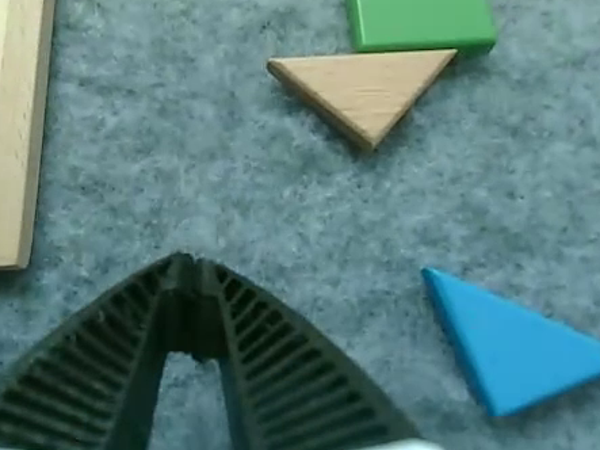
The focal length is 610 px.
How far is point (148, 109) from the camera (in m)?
0.164
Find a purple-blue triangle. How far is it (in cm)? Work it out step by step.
Pixel: (522, 358)
Edges: (486, 408), (529, 310)
Size in pixels = sqrt((529 - 486)^2 + (408 - 310)^2) = 107 px
True size ≈ 2.4 cm
Depth = focal length * true size / size in pixels = 610 * 2.4 / 107 = 13.7 cm
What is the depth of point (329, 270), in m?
0.150
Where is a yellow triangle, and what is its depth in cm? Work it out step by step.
Pixel: (359, 94)
Edges: (361, 53), (365, 146)
Size in pixels = sqrt((365 - 361)^2 + (146 - 53)^2) = 93 px
True size ≈ 2.4 cm
Depth = focal length * true size / size in pixels = 610 * 2.4 / 93 = 15.7 cm
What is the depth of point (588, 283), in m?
0.147
